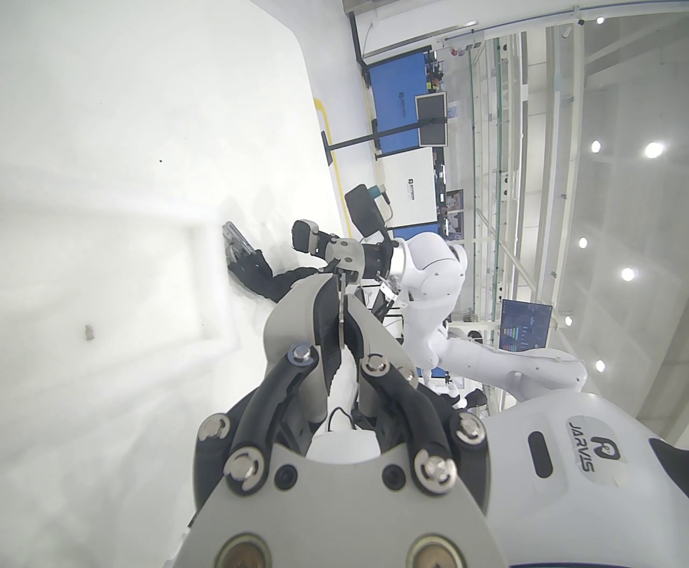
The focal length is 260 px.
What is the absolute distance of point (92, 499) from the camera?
185 mm

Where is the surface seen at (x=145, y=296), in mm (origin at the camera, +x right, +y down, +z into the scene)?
(-176, 3, 230)

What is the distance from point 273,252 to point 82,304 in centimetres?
29.0

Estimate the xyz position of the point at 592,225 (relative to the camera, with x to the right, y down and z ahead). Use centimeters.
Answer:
(369.2, -97.5, 347.6)

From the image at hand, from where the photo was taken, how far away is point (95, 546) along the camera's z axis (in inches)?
7.02

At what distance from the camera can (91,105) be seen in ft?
0.66

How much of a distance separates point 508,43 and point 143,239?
5644mm

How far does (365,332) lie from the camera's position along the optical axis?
105 millimetres

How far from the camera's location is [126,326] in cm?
21.2

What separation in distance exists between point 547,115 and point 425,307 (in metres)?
5.24

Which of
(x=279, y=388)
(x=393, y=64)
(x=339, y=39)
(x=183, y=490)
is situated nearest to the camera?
(x=279, y=388)

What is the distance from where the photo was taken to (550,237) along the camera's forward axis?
412.7 centimetres

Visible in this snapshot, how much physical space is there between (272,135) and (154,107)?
235 mm

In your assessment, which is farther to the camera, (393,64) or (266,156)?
(393,64)

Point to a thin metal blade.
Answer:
(341, 307)

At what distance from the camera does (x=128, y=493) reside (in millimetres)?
212

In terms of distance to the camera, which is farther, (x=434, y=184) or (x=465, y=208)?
(x=465, y=208)

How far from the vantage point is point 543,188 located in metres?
4.07
